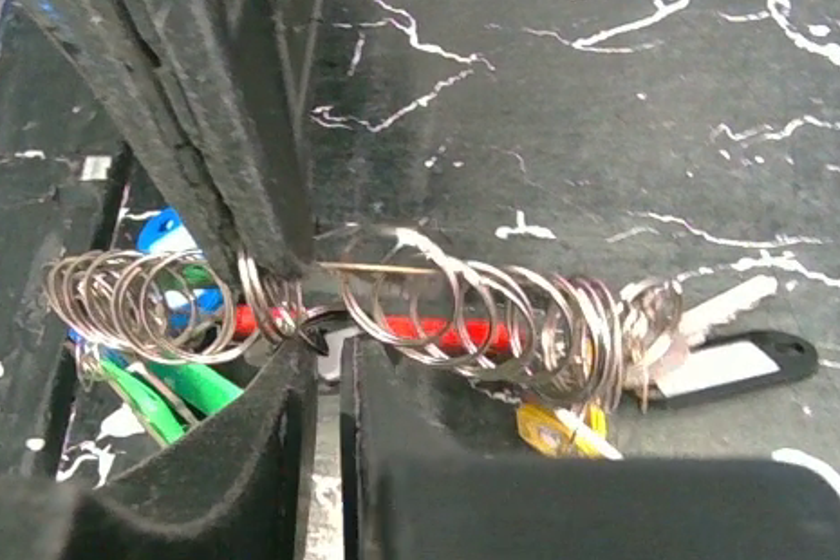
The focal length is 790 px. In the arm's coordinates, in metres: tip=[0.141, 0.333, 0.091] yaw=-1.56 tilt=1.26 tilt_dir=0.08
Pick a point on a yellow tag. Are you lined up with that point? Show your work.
Yellow tag: at (544, 434)
Going straight down, the gripper lands at: (326, 349)
Error right in the image: about 0.041 m
Error up in the image: about -0.007 m
Image right, in the arm's axes = (cos(yaw), sin(yaw)) = (cos(-1.56), sin(-1.56)) = (0.011, -1.000)
Image up, in the arm's axes = (-sin(yaw), cos(yaw)) = (1.000, 0.011)
Move = error right * image right + error up * image up = 0.041 * (0.011, -1.000) + (-0.007) * (1.000, 0.011) = (-0.007, -0.041) m
New position = tip + move = (0.141, 0.333) + (-0.007, -0.041) = (0.134, 0.292) m
Distance to move = sqrt((-0.007)^2 + (-0.041)^2) = 0.042 m
Lined up (within 0.02 m)? 0.042 >= 0.02, so no
